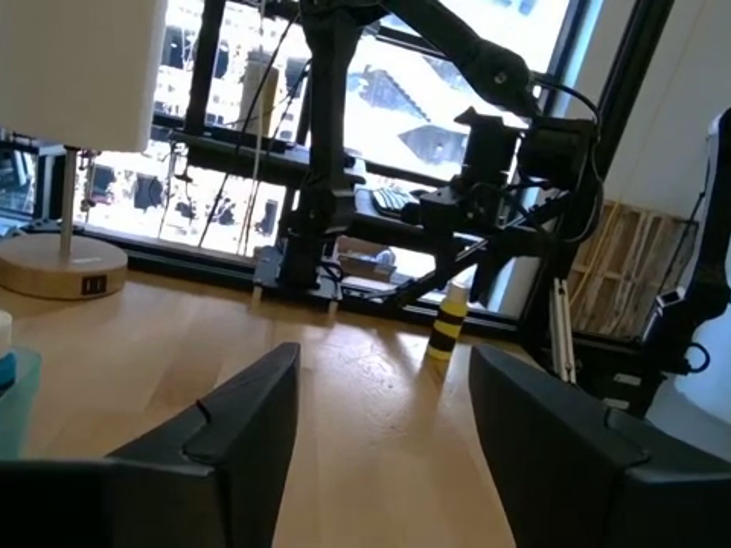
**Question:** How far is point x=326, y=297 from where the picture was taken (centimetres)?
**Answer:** About 68.4 centimetres from the camera.

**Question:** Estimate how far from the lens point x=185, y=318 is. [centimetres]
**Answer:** Maybe 55.6 centimetres.

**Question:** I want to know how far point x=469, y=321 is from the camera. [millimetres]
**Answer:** About 751 millimetres.

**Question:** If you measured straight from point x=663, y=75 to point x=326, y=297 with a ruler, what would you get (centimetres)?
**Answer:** roughly 317.1 centimetres

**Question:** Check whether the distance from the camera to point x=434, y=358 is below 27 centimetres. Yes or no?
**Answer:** No.

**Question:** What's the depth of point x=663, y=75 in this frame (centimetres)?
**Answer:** Maybe 299.6 centimetres.

